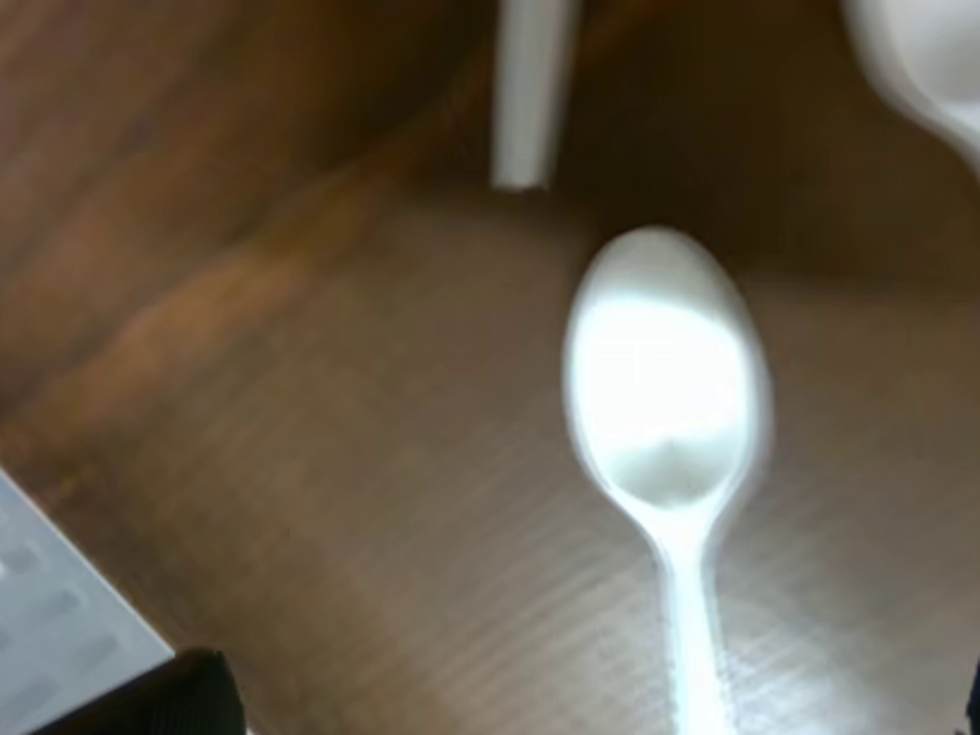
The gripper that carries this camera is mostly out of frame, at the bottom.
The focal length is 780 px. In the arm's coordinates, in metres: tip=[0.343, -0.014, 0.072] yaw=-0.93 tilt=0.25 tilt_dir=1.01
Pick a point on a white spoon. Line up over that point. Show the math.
White spoon: at (669, 403)
Going straight down, the gripper lands at: (624, 513)
Gap right in the picture ≈ 0.009 m
Gap up in the picture ≈ 0.026 m
Picture right, in the arm's axes = (cos(yaw), sin(yaw)) = (cos(-0.93), sin(-0.93)) = (0.598, -0.802)
Picture up, in the arm's axes = (-sin(yaw), cos(yaw)) = (0.802, 0.598)
Move = gap right × picture right + gap up × picture up = 0.009 × (0.598, -0.802) + 0.026 × (0.802, 0.598) = (0.026, 0.008) m
New position = tip + move = (0.343, -0.014) + (0.026, 0.008) = (0.369, -0.006) m
Distance to move = √(0.026² + 0.008²) = 0.027 m
Lined up before the move (within 0.02 m)? 0.027 ≥ 0.02, so no
